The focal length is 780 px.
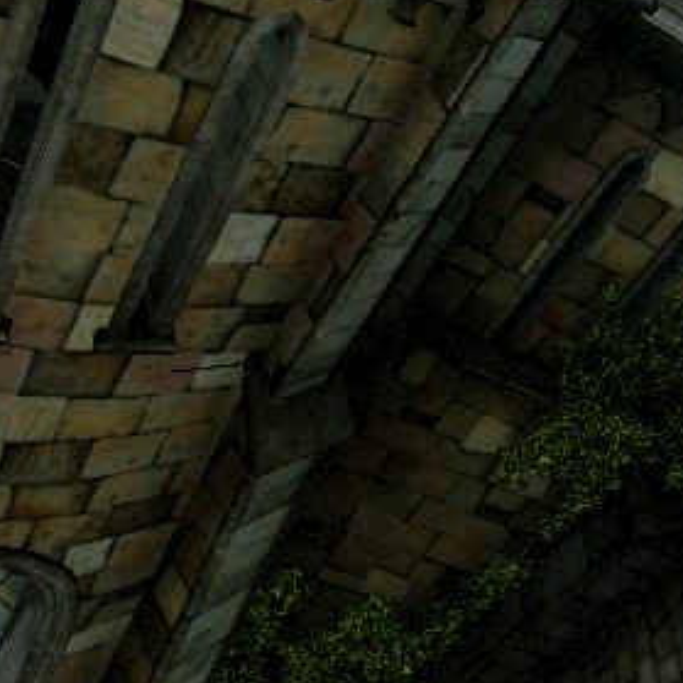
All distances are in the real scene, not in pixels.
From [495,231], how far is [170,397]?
314cm

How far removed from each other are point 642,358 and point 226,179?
479 centimetres

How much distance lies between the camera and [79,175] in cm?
459

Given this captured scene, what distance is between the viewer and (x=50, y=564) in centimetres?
714

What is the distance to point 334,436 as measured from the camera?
7032mm

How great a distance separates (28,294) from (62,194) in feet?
2.61

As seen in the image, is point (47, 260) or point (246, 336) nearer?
point (47, 260)

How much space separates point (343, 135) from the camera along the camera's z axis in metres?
4.99

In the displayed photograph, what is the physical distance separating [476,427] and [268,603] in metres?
3.47

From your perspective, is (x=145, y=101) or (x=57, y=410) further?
(x=57, y=410)

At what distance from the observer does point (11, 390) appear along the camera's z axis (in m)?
5.74

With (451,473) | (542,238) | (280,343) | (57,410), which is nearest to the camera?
(57,410)

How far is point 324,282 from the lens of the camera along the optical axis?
592cm

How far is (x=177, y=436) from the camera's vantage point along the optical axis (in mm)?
6815

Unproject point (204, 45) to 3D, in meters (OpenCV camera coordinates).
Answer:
(-0.71, -1.58, 4.13)

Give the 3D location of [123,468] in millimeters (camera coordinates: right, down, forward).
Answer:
(-1622, 921, 6766)

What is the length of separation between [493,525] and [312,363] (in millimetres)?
4146

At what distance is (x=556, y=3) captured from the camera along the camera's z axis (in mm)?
4506

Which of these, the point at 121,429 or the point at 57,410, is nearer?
the point at 57,410

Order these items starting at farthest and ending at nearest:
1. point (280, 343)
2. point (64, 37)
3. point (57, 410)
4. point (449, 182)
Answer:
point (280, 343), point (57, 410), point (449, 182), point (64, 37)

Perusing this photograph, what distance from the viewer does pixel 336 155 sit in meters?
5.11

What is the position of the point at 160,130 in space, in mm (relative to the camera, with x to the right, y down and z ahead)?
(-979, -1196, 4477)

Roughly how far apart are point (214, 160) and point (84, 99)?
3.02 feet
